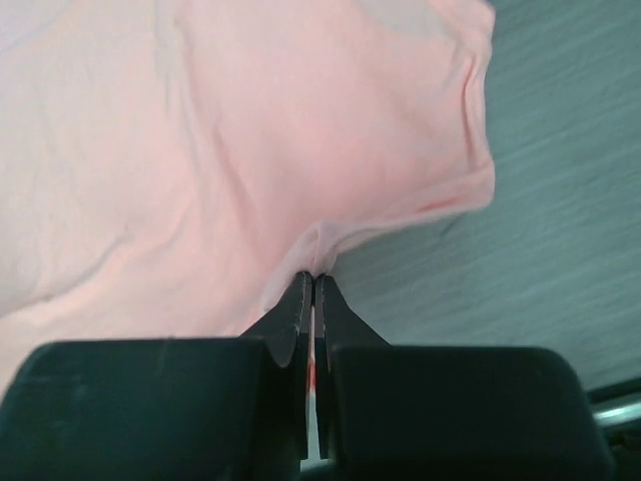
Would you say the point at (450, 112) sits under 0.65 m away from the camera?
Yes.
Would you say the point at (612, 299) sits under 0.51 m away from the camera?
Yes.
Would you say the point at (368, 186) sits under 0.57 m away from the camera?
Yes.
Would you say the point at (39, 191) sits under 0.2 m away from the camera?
No.
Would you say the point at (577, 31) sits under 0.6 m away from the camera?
Yes.
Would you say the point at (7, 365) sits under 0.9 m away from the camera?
Yes.
